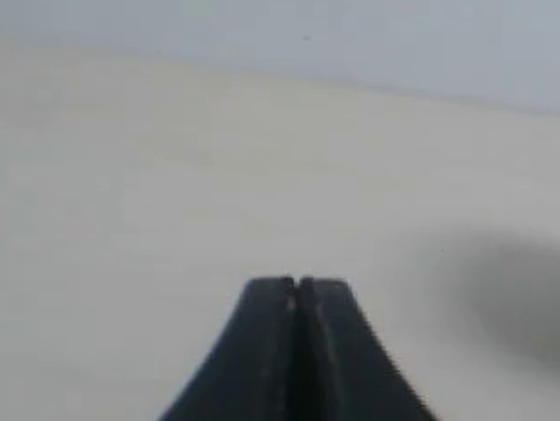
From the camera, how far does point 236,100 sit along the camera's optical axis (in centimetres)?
64.4

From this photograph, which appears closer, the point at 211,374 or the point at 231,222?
the point at 211,374

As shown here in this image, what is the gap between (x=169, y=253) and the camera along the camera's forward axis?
0.480m

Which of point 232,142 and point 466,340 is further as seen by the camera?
point 232,142

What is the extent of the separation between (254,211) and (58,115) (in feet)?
0.537

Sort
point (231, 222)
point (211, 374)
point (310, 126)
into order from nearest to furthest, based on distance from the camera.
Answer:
point (211, 374) < point (231, 222) < point (310, 126)

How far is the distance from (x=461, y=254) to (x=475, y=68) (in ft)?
0.703

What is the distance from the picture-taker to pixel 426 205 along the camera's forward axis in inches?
21.62

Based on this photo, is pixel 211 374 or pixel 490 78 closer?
pixel 211 374

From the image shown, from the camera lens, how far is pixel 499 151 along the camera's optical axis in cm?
62.3

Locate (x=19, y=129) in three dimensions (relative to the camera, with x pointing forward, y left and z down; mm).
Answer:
(574, 167, -52)

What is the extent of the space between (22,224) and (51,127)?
4.32 inches

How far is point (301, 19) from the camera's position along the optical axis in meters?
0.662

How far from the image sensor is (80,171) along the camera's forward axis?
1.771 ft

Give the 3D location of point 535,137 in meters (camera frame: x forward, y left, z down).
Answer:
(0.650, -0.187, -0.054)

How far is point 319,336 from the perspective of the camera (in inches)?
3.92

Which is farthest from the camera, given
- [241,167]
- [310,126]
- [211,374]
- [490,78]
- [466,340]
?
[490,78]

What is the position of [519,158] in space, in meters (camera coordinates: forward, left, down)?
(0.616, -0.166, -0.036)

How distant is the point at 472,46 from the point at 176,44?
0.742ft

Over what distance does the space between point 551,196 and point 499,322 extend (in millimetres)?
147

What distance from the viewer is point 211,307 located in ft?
1.468

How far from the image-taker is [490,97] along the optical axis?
68.3 centimetres

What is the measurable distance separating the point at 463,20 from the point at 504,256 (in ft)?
0.710
